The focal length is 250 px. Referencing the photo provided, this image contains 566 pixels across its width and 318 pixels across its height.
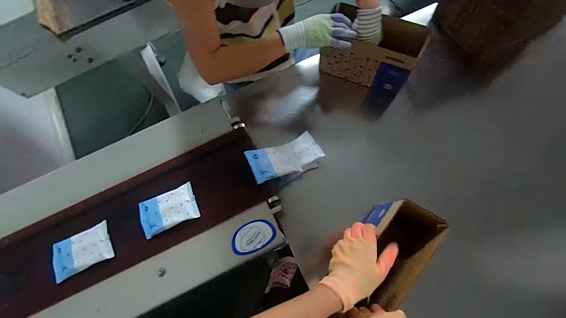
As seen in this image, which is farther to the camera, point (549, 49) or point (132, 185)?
point (549, 49)

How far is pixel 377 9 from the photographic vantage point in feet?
1.930

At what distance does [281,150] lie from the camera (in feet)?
2.121

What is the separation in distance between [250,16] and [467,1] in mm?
587

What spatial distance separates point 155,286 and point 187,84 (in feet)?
2.424

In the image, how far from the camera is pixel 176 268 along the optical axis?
1.845 ft

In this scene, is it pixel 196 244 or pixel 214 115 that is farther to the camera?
pixel 214 115

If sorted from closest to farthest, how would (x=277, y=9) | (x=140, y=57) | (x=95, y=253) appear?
(x=95, y=253), (x=277, y=9), (x=140, y=57)

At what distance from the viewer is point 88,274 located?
555 millimetres

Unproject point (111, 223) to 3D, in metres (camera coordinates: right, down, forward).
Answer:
(-0.402, 0.152, 0.590)

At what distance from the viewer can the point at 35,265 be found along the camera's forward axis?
1.891 feet

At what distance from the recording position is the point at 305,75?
794 mm

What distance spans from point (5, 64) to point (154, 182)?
750 mm

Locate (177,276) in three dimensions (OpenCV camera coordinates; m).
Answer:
(-0.234, 0.262, 0.561)

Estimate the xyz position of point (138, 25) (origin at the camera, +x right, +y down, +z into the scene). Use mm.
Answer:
(-704, -648, 1227)

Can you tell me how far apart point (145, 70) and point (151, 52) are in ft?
0.373

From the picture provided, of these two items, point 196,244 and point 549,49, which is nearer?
point 196,244

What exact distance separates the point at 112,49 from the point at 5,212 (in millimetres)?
866

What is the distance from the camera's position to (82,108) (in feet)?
4.923

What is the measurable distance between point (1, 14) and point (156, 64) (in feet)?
1.922

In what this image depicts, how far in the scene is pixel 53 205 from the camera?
26.92 inches

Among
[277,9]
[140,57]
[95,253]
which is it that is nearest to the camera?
[95,253]

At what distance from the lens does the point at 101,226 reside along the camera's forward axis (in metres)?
0.587
